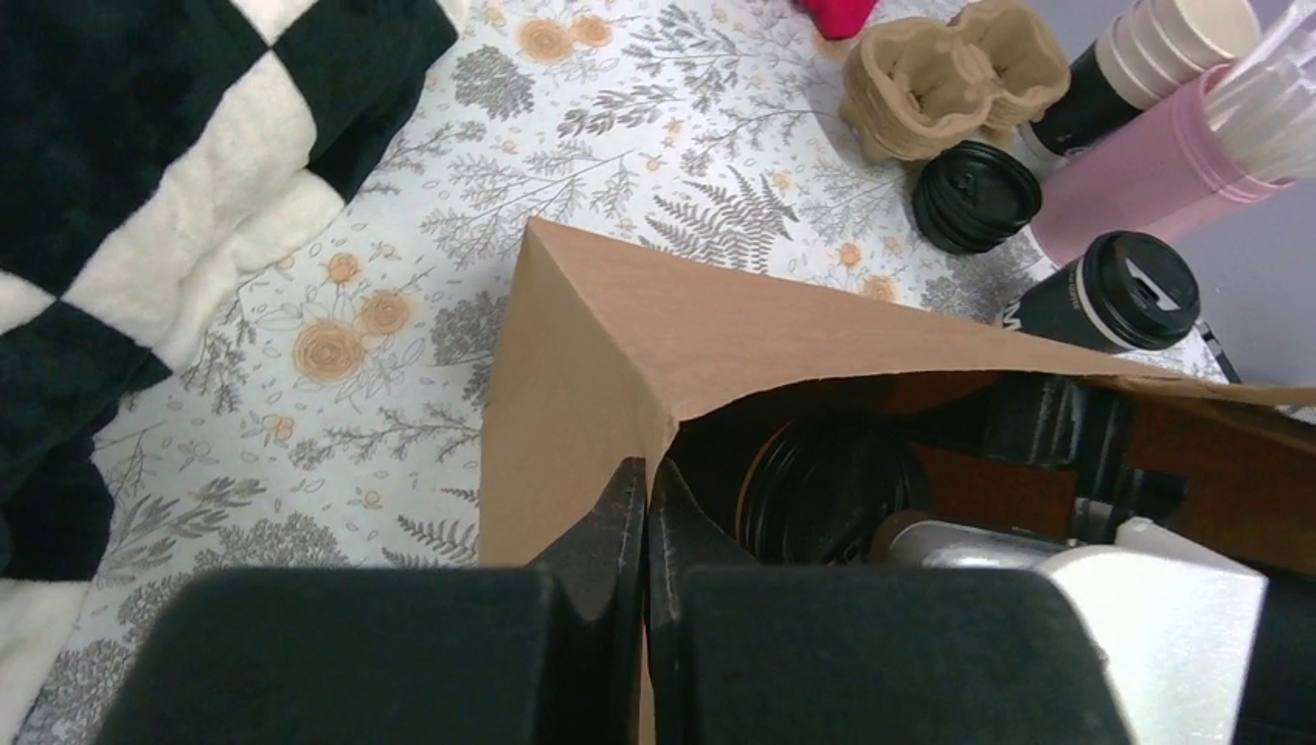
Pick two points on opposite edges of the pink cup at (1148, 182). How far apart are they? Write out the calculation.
True span ≈ 10.0 cm
Edges: (1121, 129), (1176, 238)
Apparent span = sqrt((1176 - 1121)^2 + (238 - 129)^2) = 122 px
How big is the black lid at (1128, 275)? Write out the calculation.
True span ≈ 8.7 cm
Edges: (1094, 241), (1187, 333)
Apparent span = sqrt((1187 - 1094)^2 + (333 - 241)^2) = 131 px
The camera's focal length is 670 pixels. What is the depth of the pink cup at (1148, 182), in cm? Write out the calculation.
Distance from the camera = focal length * true span / apparent span = 670 * 10.0 / 122 = 54.9 cm
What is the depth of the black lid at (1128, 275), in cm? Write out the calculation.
Distance from the camera = focal length * true span / apparent span = 670 * 8.7 / 131 = 44.5 cm
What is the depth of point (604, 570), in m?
0.083
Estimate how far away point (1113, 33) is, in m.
0.548
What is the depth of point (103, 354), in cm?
30.5
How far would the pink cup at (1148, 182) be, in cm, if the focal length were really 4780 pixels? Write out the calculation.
Distance from the camera = focal length * true span / apparent span = 4780 * 10.0 / 122 = 391.8 cm
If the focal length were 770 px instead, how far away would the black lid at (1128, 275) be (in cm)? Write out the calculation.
Distance from the camera = focal length * true span / apparent span = 770 * 8.7 / 131 = 51.1 cm
